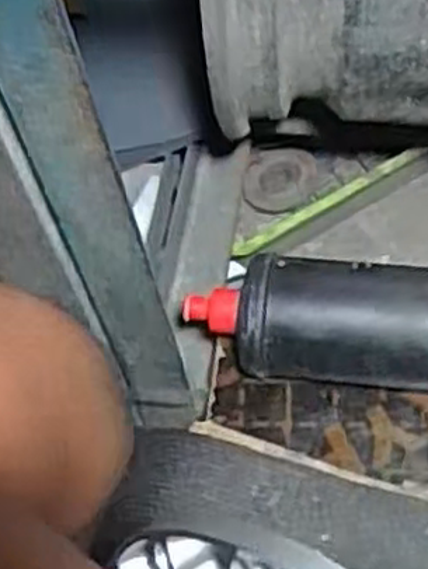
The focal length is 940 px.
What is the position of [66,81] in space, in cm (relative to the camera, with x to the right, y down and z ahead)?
(-6.5, -9.0, 41.1)

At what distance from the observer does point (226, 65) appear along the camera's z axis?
61.6 cm

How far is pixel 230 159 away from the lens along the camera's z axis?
2.778 feet

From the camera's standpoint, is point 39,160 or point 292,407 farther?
point 292,407

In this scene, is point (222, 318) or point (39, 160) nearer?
point (39, 160)

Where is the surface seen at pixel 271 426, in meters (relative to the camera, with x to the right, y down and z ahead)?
(0.040, 0.095, 0.655)

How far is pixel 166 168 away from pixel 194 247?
0.085 meters

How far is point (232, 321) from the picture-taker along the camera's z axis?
64.4 centimetres

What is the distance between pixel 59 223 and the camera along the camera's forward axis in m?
0.521

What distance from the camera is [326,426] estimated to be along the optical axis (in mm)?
648

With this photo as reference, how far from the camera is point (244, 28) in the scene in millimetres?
587

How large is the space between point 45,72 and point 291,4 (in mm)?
229

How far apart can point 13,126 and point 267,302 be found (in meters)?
0.228

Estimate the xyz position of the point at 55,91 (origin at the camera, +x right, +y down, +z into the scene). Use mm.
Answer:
(-72, -87, 420)

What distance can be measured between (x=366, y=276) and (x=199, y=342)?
18.8 cm

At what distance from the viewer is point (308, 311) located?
615 millimetres

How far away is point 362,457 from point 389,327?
9.0cm

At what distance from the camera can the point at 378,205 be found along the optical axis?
0.926m

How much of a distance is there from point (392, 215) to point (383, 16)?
38.3 cm

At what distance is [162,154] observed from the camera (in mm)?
813
